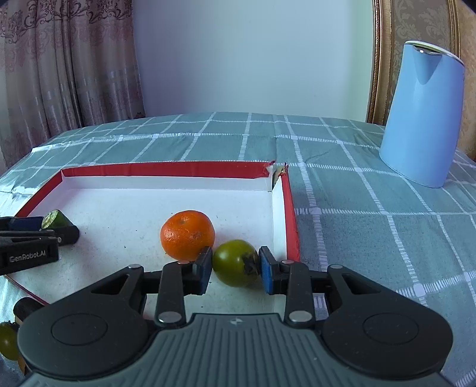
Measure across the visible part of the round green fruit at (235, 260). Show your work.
True size ≈ 2.9 cm
Edges: (235, 239), (235, 286)
Size in pixels = 286 − 239 = 47 px
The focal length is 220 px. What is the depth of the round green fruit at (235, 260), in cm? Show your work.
Distance = focal length × true size ÷ size in pixels = 220 × 2.9 ÷ 47 = 13.6 cm
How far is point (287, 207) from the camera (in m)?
0.19
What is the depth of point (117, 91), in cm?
103.3
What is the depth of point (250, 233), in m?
0.20
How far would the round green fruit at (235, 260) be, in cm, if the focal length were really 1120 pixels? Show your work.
Distance = focal length × true size ÷ size in pixels = 1120 × 2.9 ÷ 47 = 69.1 cm
